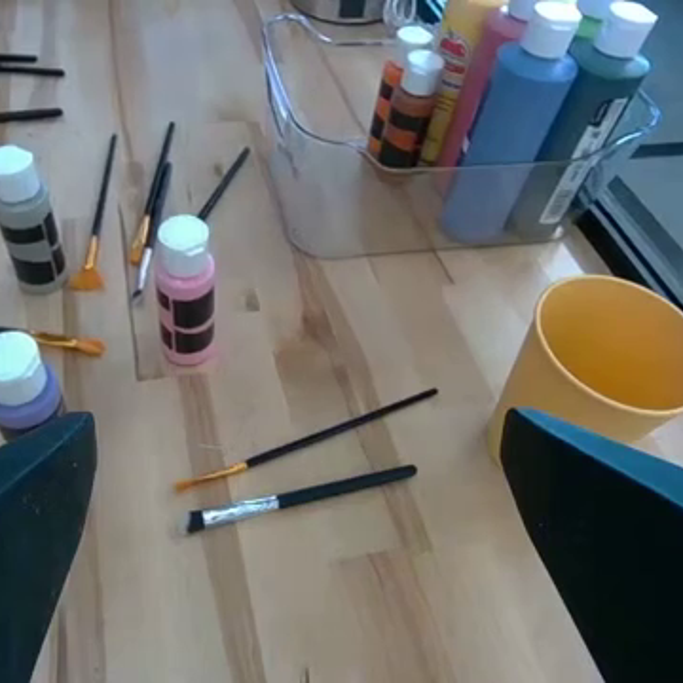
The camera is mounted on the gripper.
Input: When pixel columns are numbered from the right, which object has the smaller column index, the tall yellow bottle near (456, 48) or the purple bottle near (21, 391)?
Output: the tall yellow bottle
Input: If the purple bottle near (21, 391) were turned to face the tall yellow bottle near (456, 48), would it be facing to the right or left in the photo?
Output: right
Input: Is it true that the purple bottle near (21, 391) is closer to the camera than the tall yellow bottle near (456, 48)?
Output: yes
